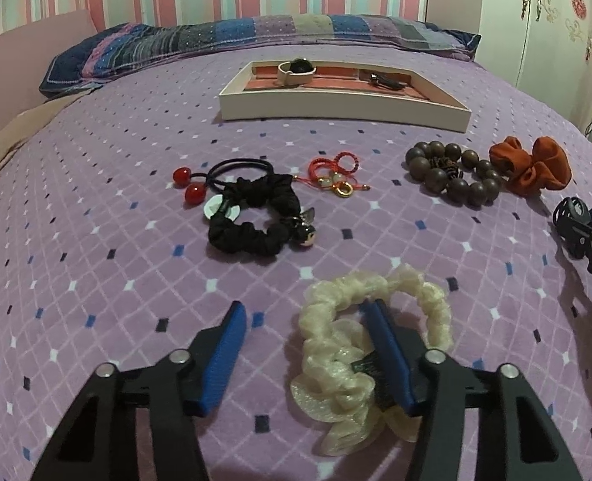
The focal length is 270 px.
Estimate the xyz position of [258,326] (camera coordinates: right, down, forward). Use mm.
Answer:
(-18, 41, 124)

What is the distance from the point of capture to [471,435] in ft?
0.259

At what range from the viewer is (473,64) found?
0.908 meters

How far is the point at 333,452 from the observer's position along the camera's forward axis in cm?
8.2

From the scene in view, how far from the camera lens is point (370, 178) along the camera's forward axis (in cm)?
20.6

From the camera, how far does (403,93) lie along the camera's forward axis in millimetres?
397

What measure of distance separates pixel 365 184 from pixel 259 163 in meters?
0.089

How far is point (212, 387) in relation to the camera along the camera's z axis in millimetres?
70

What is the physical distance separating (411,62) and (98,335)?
972mm

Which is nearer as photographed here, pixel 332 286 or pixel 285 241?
pixel 332 286

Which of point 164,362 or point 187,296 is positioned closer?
point 164,362

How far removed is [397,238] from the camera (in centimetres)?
16.0

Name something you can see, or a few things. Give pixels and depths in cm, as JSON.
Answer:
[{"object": "bed", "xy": [87, 253], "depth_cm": 15.3}]

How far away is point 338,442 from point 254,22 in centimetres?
124.2

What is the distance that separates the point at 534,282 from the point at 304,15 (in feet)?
4.068

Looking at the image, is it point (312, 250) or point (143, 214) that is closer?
point (312, 250)

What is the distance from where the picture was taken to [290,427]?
0.092 m

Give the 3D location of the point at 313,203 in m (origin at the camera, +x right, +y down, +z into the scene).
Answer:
(0.012, -0.026, 0.185)
